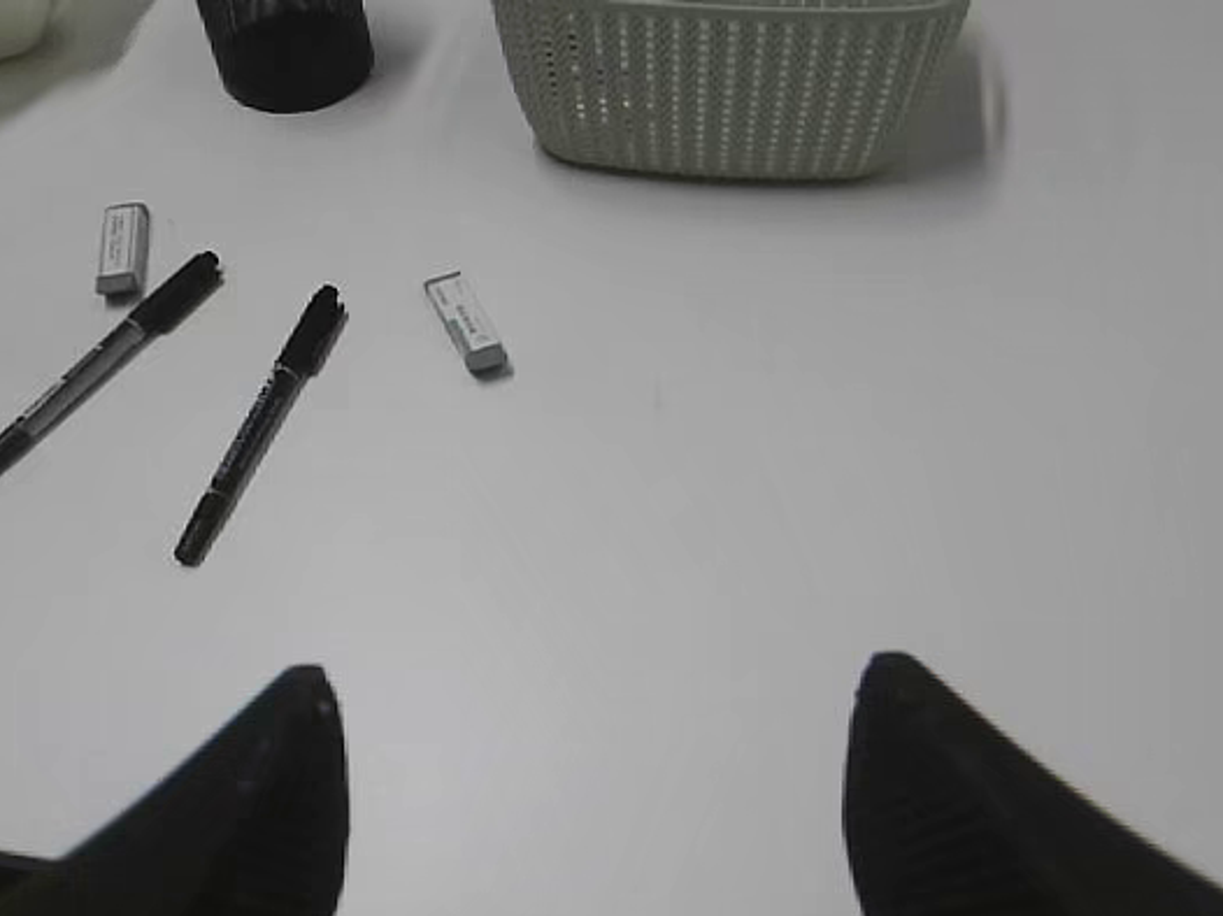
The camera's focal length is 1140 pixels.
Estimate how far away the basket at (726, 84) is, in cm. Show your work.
Physical size ≈ 17.7 cm
Edges: (515, 90), (928, 90)
Apparent size = 928 − 515 = 413 px
Distance = focal length × physical size / apparent size = 1140 × 17.7 / 413 = 48.9 cm
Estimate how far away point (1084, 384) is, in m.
0.447
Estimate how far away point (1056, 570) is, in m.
0.396
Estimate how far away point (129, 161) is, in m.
0.542
